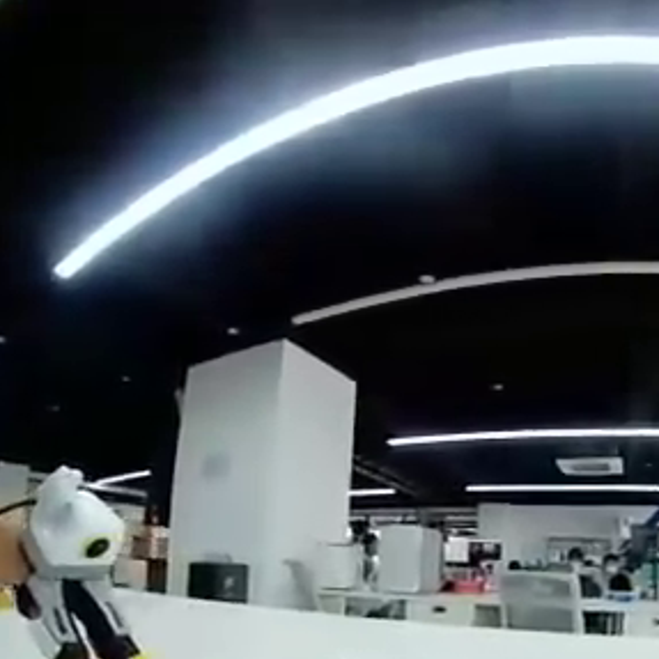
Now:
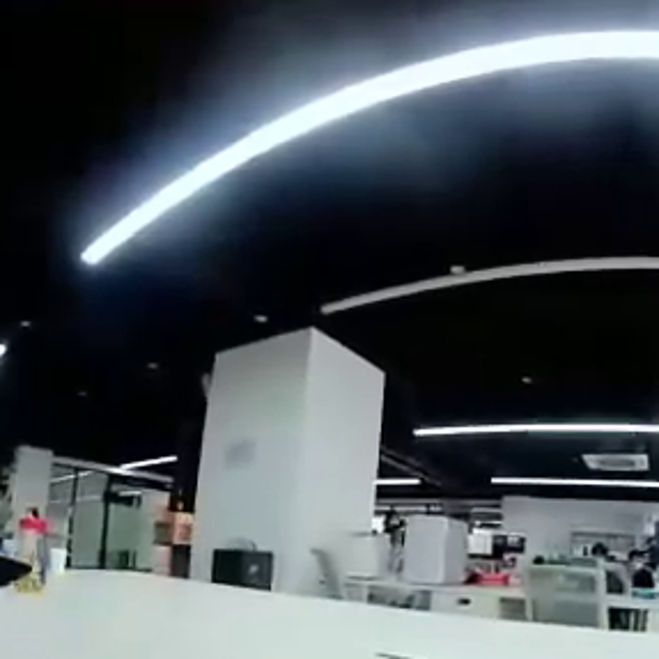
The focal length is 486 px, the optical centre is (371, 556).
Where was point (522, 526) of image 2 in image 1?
[497, 533]
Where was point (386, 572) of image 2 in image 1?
[362, 583]
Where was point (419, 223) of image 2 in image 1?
[388, 233]
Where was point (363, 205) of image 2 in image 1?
[333, 216]
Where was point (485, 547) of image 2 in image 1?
[461, 555]
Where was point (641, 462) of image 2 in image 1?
[616, 466]
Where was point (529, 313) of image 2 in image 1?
[499, 320]
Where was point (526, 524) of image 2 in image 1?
[502, 531]
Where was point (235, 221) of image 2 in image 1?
[206, 234]
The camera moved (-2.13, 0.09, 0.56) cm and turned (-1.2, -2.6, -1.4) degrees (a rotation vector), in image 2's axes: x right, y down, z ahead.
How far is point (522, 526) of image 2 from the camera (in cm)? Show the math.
Same point in image 1: (497, 533)
Lens distortion: small
With the camera's turn undone = (497, 533) rotated by (1.2, 2.6, 1.4) degrees = (522, 526)
Disparity in x = 522 - 522 = 0 px, too small to triangulate
Estimated depth ~ 556.3 cm
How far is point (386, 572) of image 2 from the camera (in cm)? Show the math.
Same point in image 1: (362, 583)
Lens distortion: small
With the camera's turn undone = (362, 583) rotated by (1.2, 2.6, 1.4) degrees = (384, 573)
Disparity in x = 384 - 386 = -2 px, too small to triangulate
Estimated depth ~ 311.9 cm
